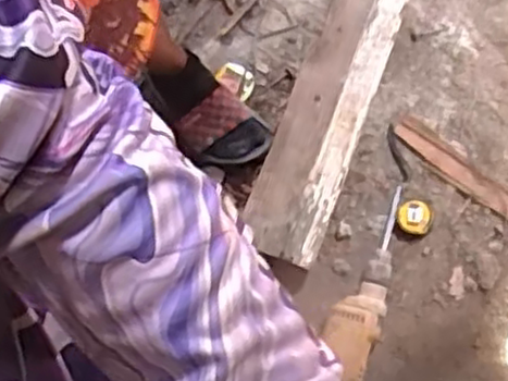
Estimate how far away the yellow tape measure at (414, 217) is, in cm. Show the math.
Opposite edges: (396, 217), (432, 217)
Actual size ≈ 6.0 cm
Size in the image = 432 - 396 = 36 px
Focal length ≈ 770 px
Depth = focal length * actual size / size in the image = 770 * 6.0 / 36 = 128.3 cm
